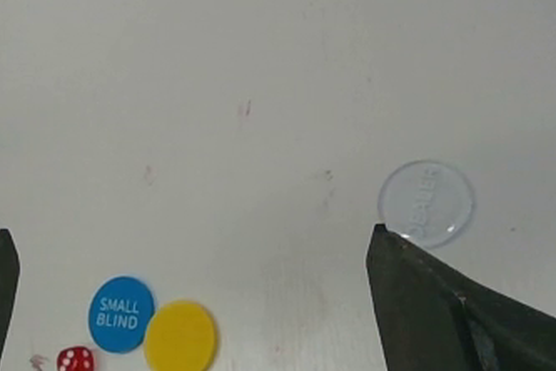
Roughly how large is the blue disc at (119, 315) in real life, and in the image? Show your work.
Actual size ≈ 5.0 cm
Edge pixels: (105, 350), (135, 277)
Size in the image = √((135 - 105)² + (350 - 277)²) = 79 px
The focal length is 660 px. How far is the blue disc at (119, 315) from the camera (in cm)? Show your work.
Depth = focal length × actual size / size in the image = 660 × 5.0 / 79 = 41.8 cm
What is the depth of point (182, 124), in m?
0.468
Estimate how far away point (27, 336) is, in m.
0.466
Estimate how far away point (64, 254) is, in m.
0.477
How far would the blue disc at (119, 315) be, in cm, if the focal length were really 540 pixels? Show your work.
Depth = focal length × actual size / size in the image = 540 × 5.0 / 79 = 34.2 cm
